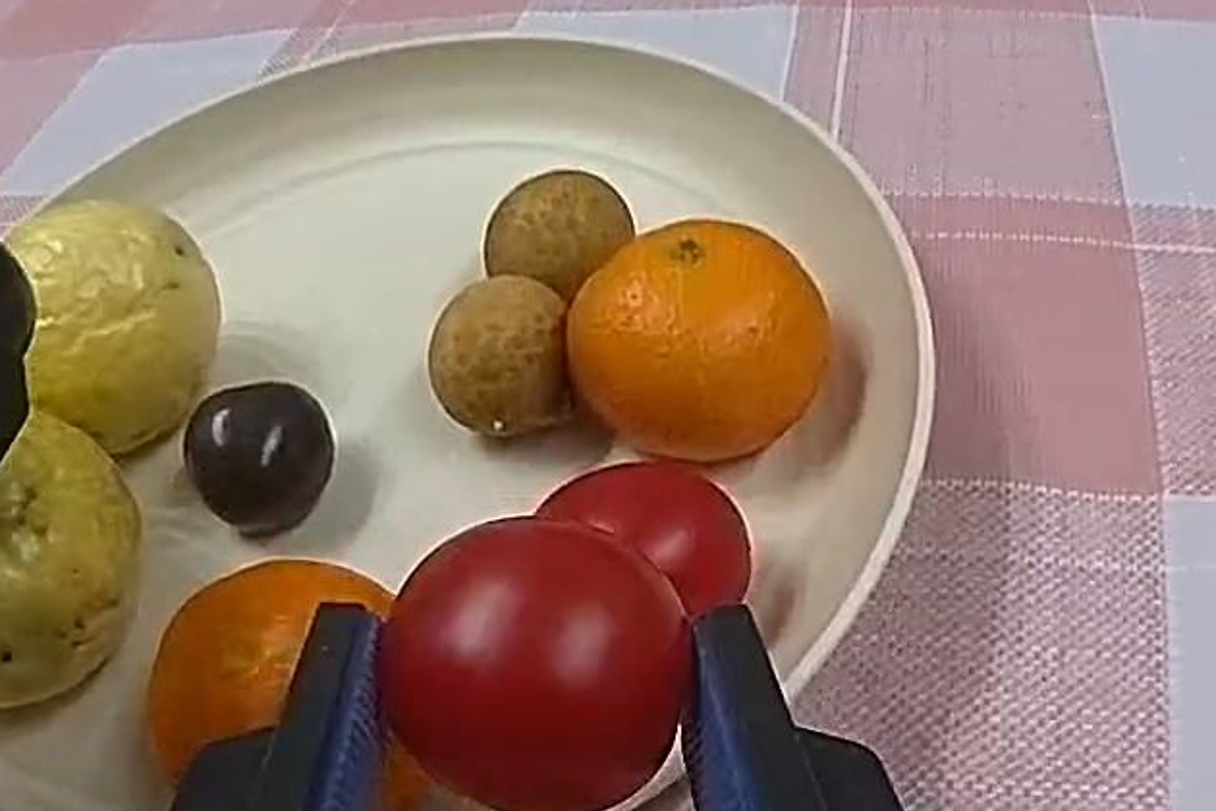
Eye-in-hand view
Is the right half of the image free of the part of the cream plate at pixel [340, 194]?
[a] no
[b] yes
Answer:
b
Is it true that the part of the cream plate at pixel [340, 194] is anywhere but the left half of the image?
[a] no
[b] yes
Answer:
a
